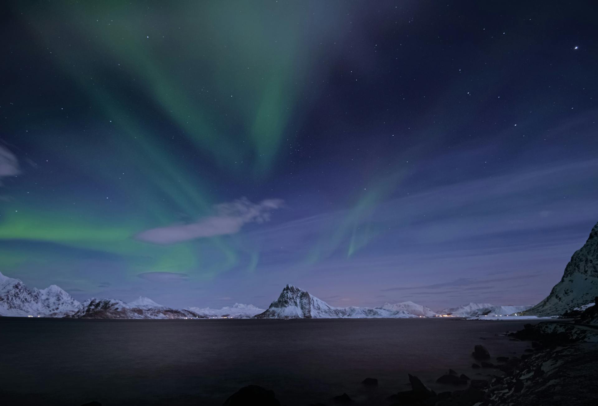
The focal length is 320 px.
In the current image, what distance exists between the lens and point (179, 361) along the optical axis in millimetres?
53188

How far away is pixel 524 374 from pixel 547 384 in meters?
8.61

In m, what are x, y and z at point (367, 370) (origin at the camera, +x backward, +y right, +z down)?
(-42.38, 9.12, 22.29)

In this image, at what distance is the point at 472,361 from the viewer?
47281 mm

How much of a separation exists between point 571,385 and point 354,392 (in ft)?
57.4

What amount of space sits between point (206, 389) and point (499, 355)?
4602 cm

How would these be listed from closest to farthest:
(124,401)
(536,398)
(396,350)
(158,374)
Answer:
1. (536,398)
2. (124,401)
3. (158,374)
4. (396,350)

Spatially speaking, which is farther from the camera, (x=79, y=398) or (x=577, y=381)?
(x=79, y=398)

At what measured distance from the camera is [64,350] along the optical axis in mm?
71062

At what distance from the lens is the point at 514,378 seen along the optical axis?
88.7 ft

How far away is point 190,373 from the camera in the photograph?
41469mm

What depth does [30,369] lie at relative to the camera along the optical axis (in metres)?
44.3

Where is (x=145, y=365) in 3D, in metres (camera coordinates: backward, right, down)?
(-47.97, -23.21, 24.57)

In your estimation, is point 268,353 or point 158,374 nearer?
point 158,374

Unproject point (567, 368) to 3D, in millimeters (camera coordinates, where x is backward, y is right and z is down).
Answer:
(-23609, 19966, 12257)

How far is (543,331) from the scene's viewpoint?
237 ft

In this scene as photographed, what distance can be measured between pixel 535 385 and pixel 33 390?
4468 cm

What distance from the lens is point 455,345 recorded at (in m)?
77.1

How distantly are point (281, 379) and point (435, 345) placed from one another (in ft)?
182

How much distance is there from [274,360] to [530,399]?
43.9 meters

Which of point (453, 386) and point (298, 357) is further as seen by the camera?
point (298, 357)

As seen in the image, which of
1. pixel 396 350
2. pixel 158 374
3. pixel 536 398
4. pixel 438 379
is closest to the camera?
pixel 536 398

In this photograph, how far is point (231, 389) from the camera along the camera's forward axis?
32312 millimetres
